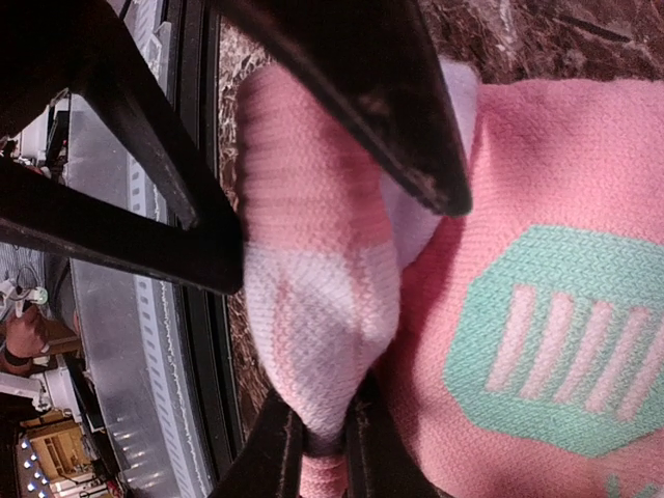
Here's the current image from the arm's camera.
Query: At what distance from the camera does the surface at <212, 73> appear? Tell me briefly.
Result: Around 15.1 centimeters.
Query: What distance is there between the surface at <280, 304> and the surface at <275, 253>? Answer in a sentence.
Result: The distance is about 0.9 centimeters.
Query: From where this photo was taken, how far away is the surface at <477, 177>? Answer in a sentence.
Result: The camera is 7.1 centimeters from the surface at <477, 177>.
Query: From this vantage point, how far off is the surface at <275, 253>? Tell me briefly.
Result: 6.4 centimeters from the camera.
Query: Guess how far the surface at <492, 482> is from the lens. Tell me briefly.
Result: Maybe 7.0 centimeters.
Query: What is the depth value of the surface at <465, 48>? Tell me briefly.
Result: Roughly 7.4 centimeters.
